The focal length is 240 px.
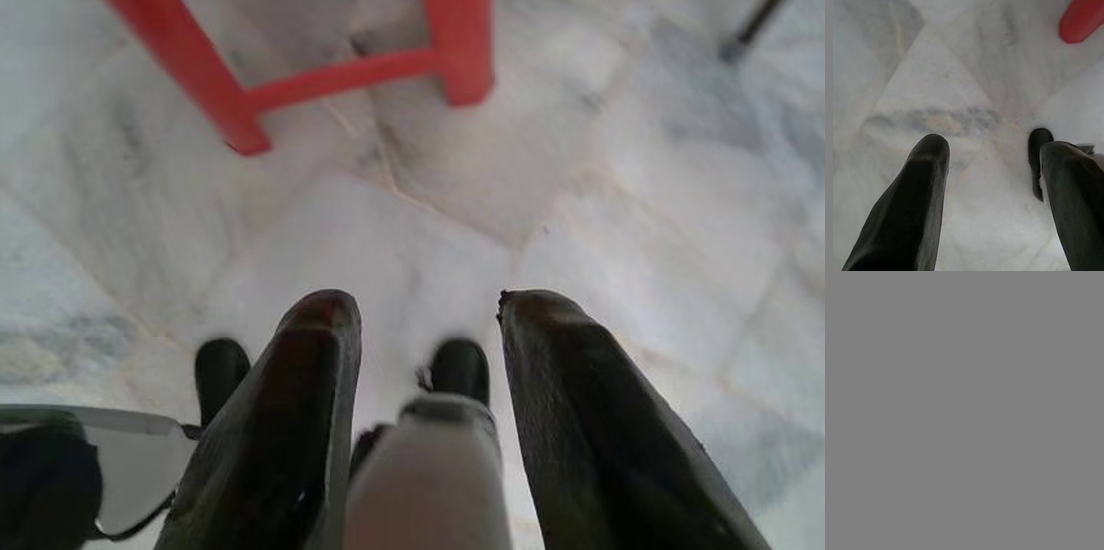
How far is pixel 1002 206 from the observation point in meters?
0.657

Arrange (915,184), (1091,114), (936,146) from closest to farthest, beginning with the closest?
1. (915,184)
2. (936,146)
3. (1091,114)

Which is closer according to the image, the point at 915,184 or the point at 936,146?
the point at 915,184

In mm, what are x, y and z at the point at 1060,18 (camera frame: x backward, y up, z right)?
(-601, 304, 240)

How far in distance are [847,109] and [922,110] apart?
23.0 centimetres

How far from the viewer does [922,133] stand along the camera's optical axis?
68.0 cm

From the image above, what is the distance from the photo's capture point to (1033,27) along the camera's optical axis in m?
0.615

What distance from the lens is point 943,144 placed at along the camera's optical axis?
9.9 cm

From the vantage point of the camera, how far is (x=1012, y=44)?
2.052 feet

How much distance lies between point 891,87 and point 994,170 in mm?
376

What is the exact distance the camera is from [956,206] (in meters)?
0.678

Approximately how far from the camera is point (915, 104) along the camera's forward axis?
67.7 centimetres

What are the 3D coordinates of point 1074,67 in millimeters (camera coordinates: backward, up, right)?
(-607, 180, 277)

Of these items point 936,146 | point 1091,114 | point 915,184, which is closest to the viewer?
point 915,184

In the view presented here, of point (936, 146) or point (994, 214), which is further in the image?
point (994, 214)

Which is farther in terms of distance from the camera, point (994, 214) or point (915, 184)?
point (994, 214)

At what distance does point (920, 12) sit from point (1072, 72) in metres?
0.445

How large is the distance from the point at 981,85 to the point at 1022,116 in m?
0.139

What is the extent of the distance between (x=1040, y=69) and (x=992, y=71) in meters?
0.127

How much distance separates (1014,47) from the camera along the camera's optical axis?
0.625 meters

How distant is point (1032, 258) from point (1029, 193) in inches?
7.39

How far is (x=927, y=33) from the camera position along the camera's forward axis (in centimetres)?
65.7

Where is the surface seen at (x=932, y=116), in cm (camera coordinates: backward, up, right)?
(-67.2, 5.1, -10.2)
